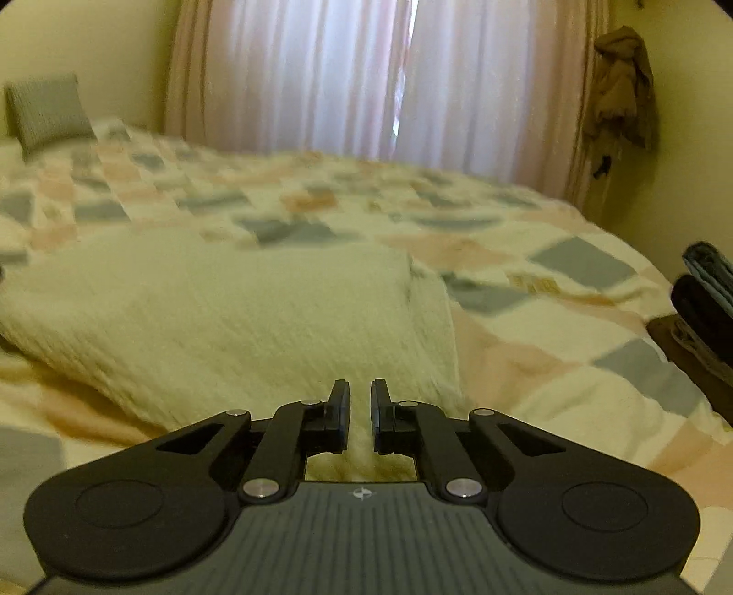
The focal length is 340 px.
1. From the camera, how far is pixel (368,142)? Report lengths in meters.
around 1.707 meters
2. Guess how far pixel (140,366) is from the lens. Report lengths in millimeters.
around 162 millimeters
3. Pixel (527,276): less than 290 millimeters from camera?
no
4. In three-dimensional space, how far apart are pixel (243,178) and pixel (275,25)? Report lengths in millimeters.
around 1396 millimeters
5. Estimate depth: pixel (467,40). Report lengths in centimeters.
around 133.2 centimeters
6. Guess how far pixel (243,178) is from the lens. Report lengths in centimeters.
around 81.7 centimeters
